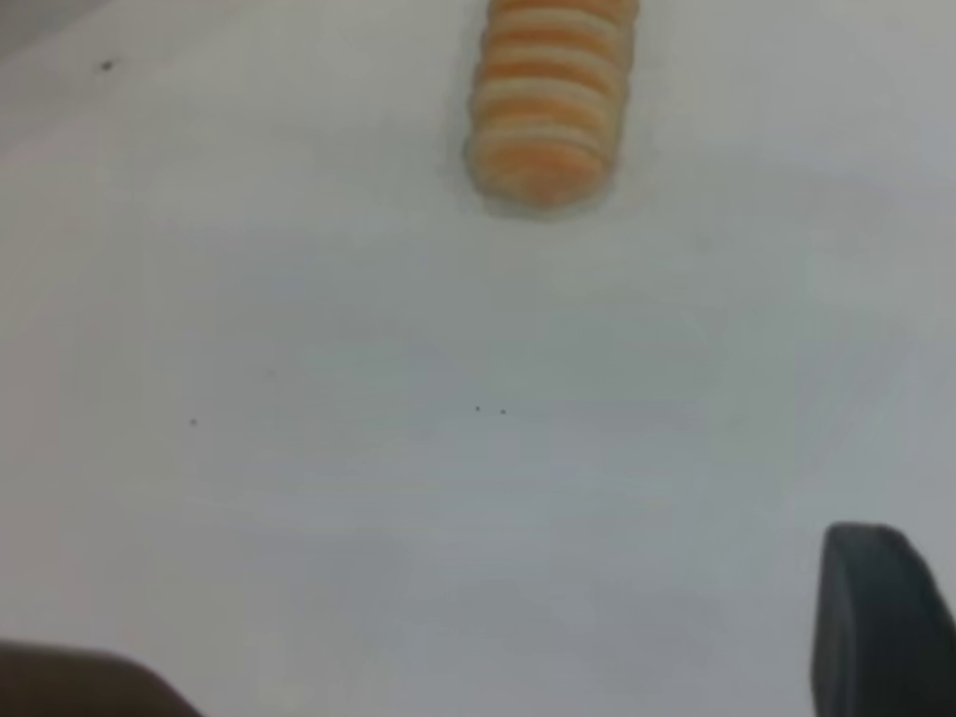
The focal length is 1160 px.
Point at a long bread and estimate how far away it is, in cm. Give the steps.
Pixel: (552, 54)
Opposite edges: (482, 41), (631, 69)
Span in pixels = sqrt((631 - 482)^2 + (69 - 41)^2) = 152 px
Physical span: about 6.3 cm
Distance = focal length * physical span / span in pixels = 1160 * 6.3 / 152 = 48.1 cm
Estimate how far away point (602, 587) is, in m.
0.41
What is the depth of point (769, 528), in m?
0.43
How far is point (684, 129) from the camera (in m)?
0.50
